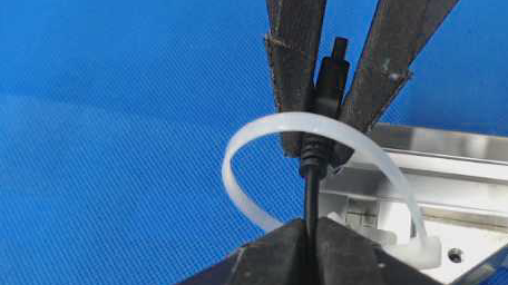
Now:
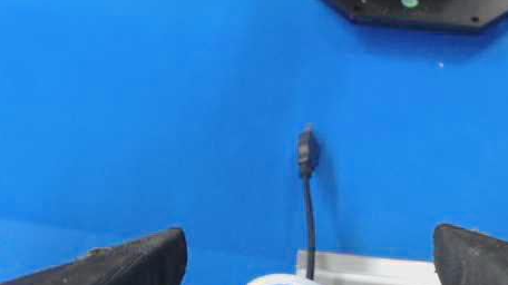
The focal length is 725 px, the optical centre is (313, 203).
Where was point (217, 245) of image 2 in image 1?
[201, 117]
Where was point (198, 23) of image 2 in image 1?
out of view
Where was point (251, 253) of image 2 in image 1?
hidden
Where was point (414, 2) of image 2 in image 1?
out of view
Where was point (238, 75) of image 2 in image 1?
out of view
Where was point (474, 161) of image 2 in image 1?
out of view
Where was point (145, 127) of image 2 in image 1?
out of view
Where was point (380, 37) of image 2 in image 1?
out of view
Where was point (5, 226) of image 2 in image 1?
out of view
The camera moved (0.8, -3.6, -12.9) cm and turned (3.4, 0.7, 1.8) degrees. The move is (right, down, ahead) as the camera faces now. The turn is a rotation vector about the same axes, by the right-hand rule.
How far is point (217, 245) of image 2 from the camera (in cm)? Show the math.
Same point in image 1: (201, 117)
Lens distortion: small
Without the rotation = (201, 117) rotated by (-3.4, -0.7, -1.8) degrees = (191, 164)
Parallax in y = 164 − 245 = -81 px
Pixels from centre = 164 − 203 = -39 px
Depth = (focal length × move down − pixels from centre × move ahead) / parallax = (725 × (-3.6) − (-39) × (-12.9)) / (-81) = (-2610 − 503.1) / (-81) = -3113.1 / (-81) = 38.4 cm
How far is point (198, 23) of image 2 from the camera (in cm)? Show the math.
Same point in image 1: out of view, so can't triangulate
Depth ≈ 49.0 cm
